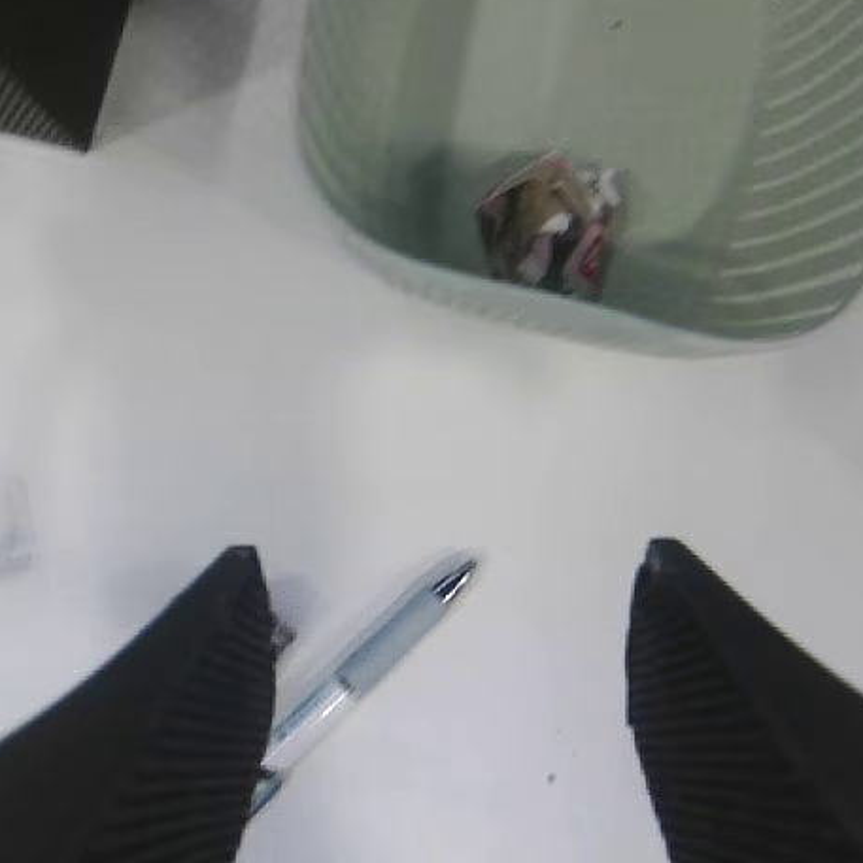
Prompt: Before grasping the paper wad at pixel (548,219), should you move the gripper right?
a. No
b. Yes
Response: b. Yes

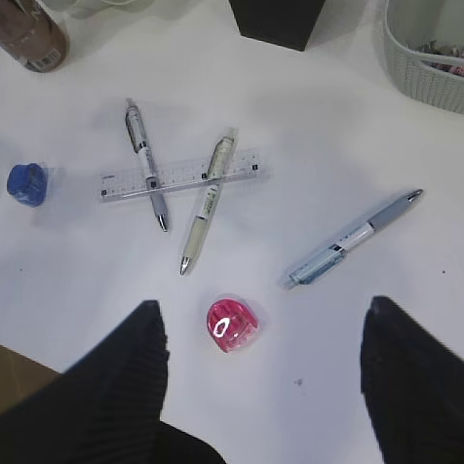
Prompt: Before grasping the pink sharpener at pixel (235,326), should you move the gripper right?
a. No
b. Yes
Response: a. No

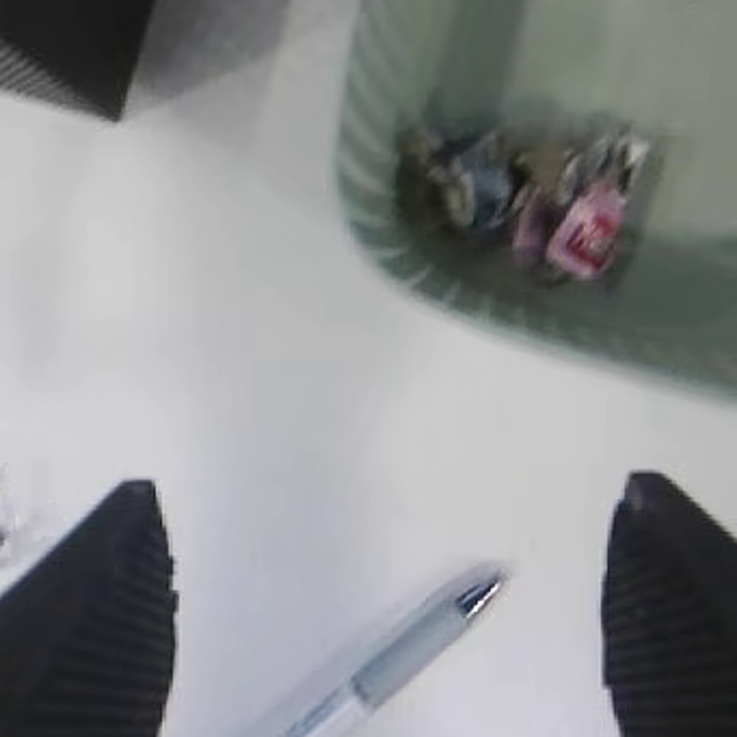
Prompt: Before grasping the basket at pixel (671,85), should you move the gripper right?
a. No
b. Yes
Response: b. Yes

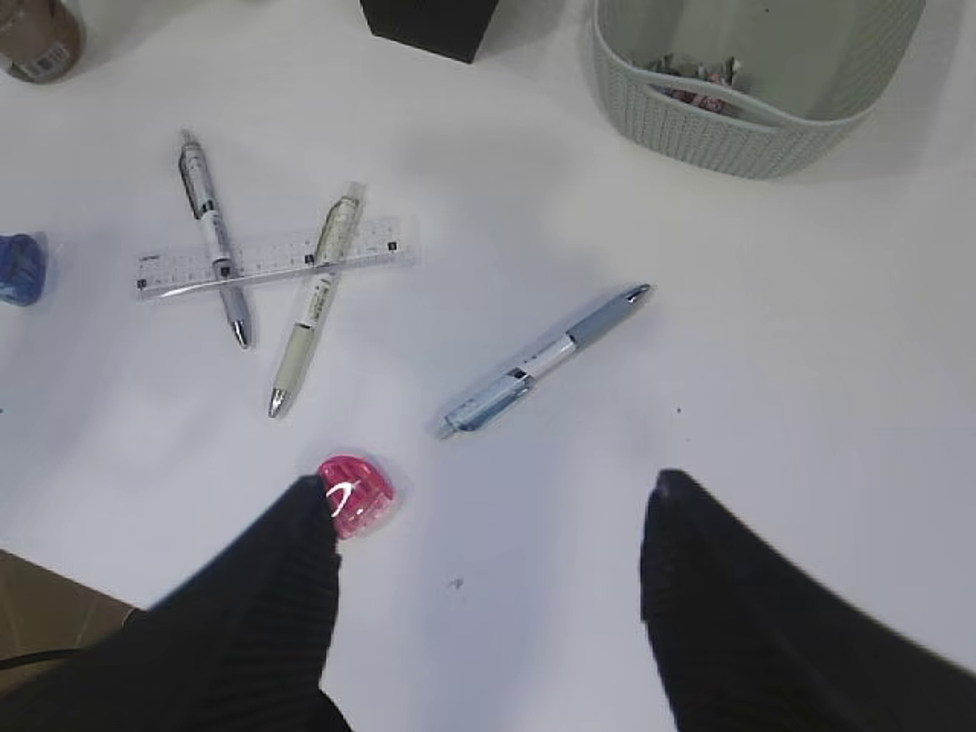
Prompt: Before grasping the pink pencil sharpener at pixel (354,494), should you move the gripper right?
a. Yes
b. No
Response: b. No

